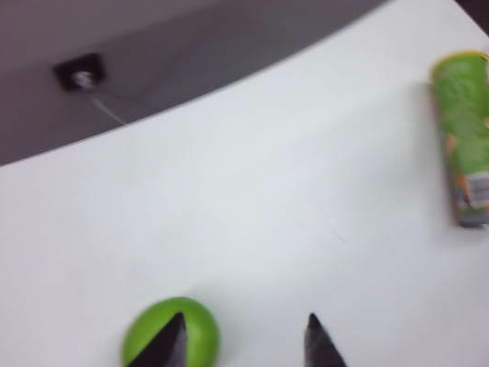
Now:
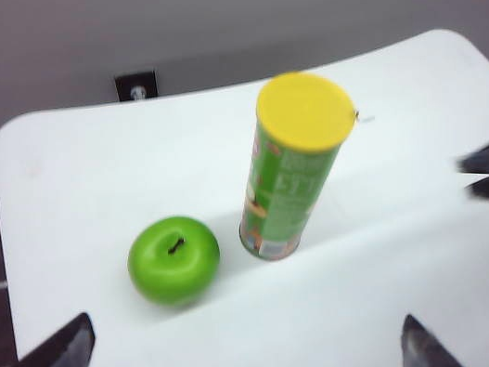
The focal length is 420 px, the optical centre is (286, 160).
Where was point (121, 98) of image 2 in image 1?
[64, 88]
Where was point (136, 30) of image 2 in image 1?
[66, 13]
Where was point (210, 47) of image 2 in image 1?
[156, 16]
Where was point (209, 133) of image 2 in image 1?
[181, 167]
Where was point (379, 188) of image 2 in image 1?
[376, 201]
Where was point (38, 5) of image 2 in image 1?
out of view
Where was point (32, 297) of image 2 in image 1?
out of view
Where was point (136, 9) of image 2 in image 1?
out of view
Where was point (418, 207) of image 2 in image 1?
[417, 217]
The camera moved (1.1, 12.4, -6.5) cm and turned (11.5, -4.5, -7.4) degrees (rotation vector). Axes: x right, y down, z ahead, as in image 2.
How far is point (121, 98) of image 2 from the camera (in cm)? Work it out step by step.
Same point in image 1: (64, 88)
Lens distortion: small
With the camera's turn undone = (64, 88) rotated by (-11.5, 4.5, 7.4) degrees = (114, 150)
Parallax in y = 150 - 98 = 52 px
Pixels from centre = 150 - 160 = -10 px
Depth = (focal length · move down - pixels from centre · move ahead) / parallax = (420 · 12.4 - (-10) · (-6.5)) / 52 = (5208 - 65) / 52 = 5143 / 52 = 98.9 cm
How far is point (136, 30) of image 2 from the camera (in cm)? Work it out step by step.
Same point in image 1: (66, 13)
Lens distortion: small
With the camera's turn undone = (66, 13) rotated by (-11.5, 4.5, 7.4) degrees = (130, 83)
Parallax in y = 83 - 30 = 53 px
Pixels from centre = 83 - 160 = -77 px
Depth = (focal length · move down - pixels from centre · move ahead) / parallax = (420 · 12.4 - (-77) · (-6.5)) / 53 = (5208 - 500.5) / 53 = 4707.5 / 53 = 88.8 cm
